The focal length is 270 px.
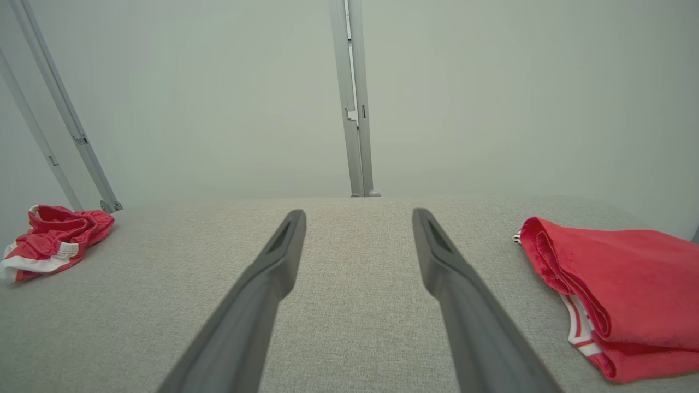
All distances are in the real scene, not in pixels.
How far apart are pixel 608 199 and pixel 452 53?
1.942ft

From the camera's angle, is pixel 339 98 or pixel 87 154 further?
pixel 87 154

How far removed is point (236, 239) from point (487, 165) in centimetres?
67.7

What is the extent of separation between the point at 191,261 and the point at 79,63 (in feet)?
3.234

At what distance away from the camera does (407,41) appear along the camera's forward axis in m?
0.671

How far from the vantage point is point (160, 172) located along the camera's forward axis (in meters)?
0.977

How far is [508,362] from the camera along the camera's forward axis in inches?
2.16

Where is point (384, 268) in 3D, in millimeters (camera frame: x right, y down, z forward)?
(42, 86, 321)

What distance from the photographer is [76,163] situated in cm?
96.6

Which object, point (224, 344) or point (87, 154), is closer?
point (224, 344)

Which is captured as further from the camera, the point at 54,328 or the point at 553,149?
the point at 553,149

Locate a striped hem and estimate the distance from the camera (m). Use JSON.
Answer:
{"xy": [576, 328], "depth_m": 0.225}

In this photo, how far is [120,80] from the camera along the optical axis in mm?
850

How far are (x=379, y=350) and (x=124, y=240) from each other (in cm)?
47.7

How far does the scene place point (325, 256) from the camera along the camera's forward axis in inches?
13.83

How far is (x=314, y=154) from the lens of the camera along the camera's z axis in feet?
2.732

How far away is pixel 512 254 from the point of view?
0.325 meters

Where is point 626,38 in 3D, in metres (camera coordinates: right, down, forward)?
(0.633, -0.359, 0.574)
